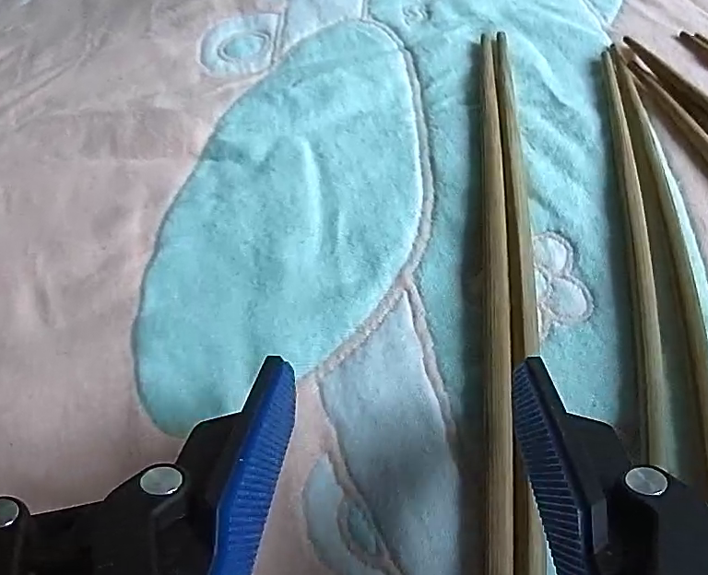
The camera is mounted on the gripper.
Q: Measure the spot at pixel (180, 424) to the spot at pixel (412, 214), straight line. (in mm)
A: 98 mm.
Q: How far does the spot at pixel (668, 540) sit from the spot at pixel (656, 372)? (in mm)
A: 87 mm.
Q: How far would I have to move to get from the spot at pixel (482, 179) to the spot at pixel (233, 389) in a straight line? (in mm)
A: 106 mm.
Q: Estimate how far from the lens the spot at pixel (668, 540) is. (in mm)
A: 62 mm.
